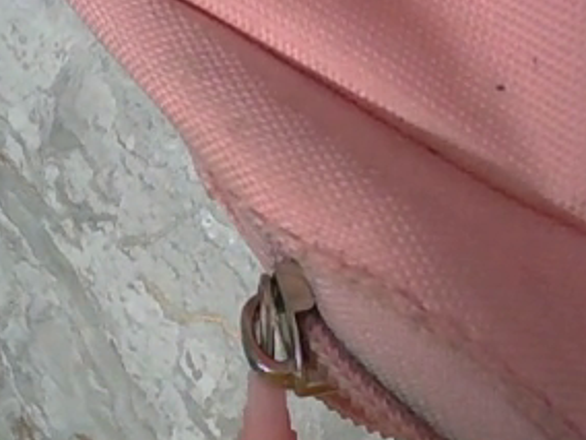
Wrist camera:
For my depth test, please say which of the spot at x=372, y=36 and the spot at x=23, y=21 is the farther object.
The spot at x=23, y=21
Range to the spot at x=234, y=172? In cm, please.
Around 8.3cm
Please determine whether the spot at x=69, y=420 is closer to the camera than the spot at x=498, y=292.
No
how much behind the spot at x=147, y=13 is the spot at x=145, y=240
In cm, please.
Around 10.7cm
